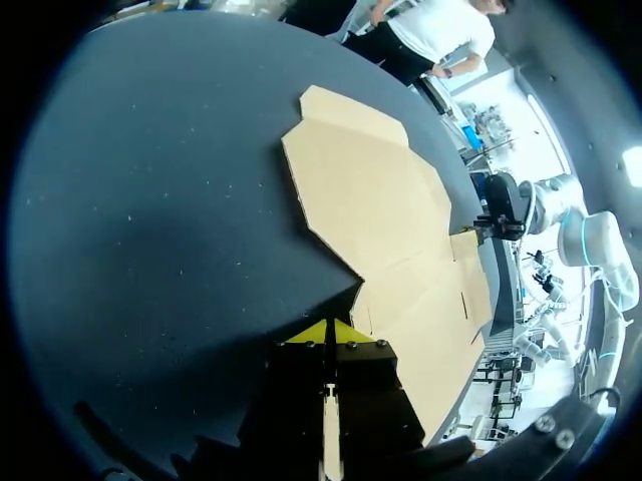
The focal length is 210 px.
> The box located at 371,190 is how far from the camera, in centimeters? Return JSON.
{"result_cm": 17.8}
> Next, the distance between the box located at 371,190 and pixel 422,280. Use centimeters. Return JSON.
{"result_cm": 10.1}
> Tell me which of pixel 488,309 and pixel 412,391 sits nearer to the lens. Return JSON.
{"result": "pixel 412,391"}
